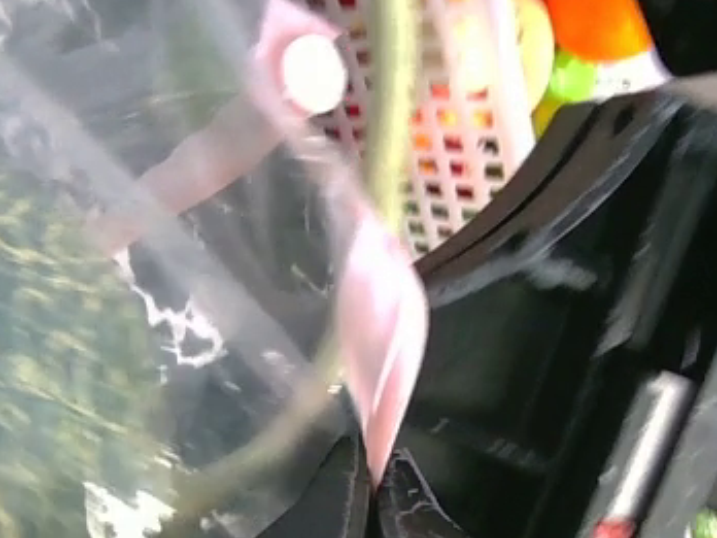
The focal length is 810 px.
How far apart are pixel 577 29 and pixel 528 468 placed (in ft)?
0.900

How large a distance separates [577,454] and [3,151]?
159 mm

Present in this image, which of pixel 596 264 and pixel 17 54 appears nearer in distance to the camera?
pixel 596 264

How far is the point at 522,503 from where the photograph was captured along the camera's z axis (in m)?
0.155

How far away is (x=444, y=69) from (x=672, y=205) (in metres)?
0.131

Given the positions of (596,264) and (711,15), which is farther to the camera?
(711,15)

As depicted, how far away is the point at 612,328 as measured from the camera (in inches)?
5.83

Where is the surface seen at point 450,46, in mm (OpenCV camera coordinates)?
(29, -68, 257)

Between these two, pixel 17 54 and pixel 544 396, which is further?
pixel 17 54

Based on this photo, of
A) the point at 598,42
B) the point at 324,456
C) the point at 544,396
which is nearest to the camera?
the point at 324,456

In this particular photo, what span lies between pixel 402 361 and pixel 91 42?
15.0 centimetres

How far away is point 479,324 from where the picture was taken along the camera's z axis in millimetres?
157

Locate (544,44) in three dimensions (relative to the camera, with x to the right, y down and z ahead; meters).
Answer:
(0.083, -0.099, 0.365)

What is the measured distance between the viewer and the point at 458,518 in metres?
0.159

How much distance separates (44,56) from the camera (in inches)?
8.80

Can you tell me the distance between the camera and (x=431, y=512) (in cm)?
10.3

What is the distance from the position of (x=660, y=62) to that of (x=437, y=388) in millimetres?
97

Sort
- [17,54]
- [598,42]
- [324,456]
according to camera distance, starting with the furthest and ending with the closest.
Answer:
[598,42] > [17,54] > [324,456]

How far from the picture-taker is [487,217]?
0.178 metres

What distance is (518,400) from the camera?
0.161 metres

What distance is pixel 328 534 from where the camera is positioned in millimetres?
94

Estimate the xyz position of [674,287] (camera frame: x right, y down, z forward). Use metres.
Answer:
(0.060, 0.004, 0.150)

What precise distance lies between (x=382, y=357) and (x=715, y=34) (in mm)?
106
